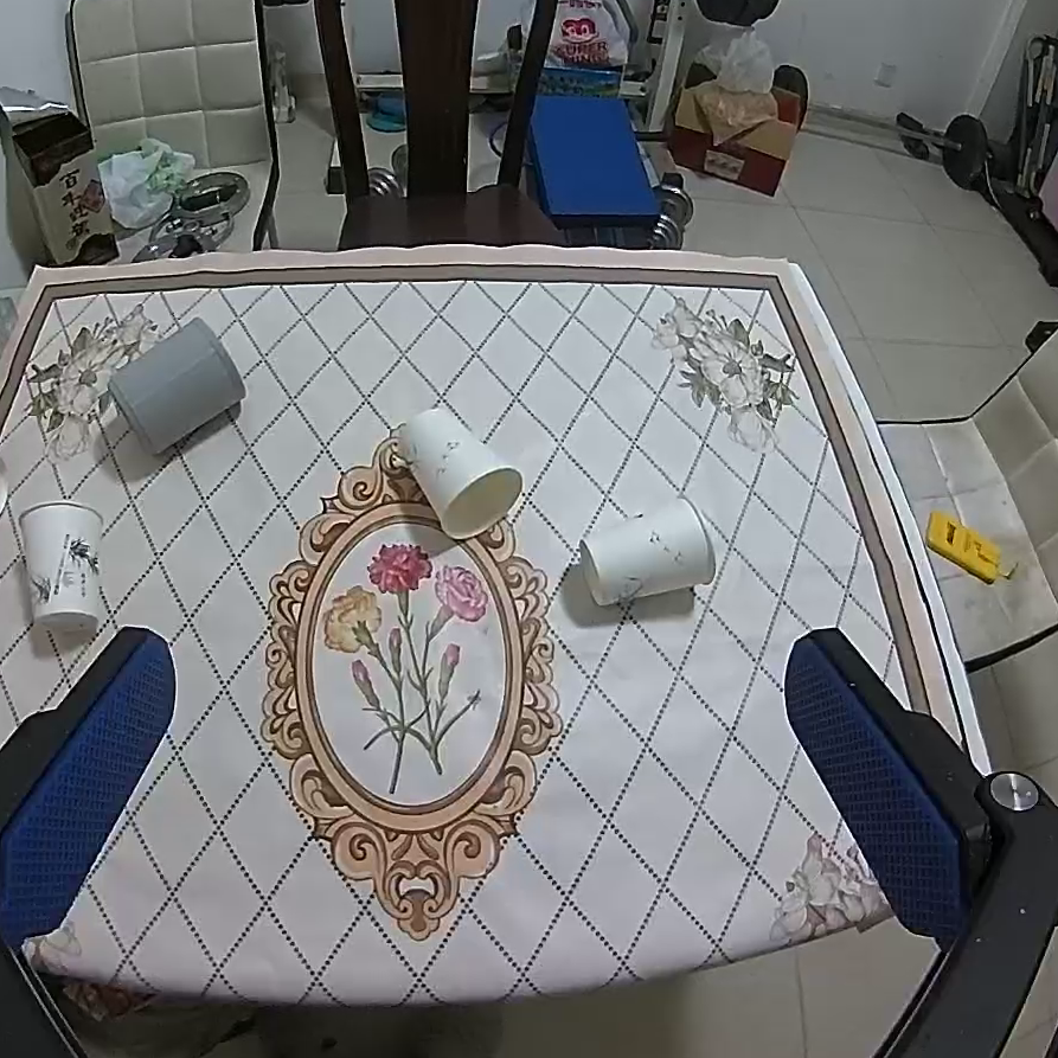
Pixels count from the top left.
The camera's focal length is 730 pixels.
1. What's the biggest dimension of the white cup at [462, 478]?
10.4 cm
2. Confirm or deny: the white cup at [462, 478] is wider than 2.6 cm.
Yes
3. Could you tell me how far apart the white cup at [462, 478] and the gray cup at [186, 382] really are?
25.0 cm
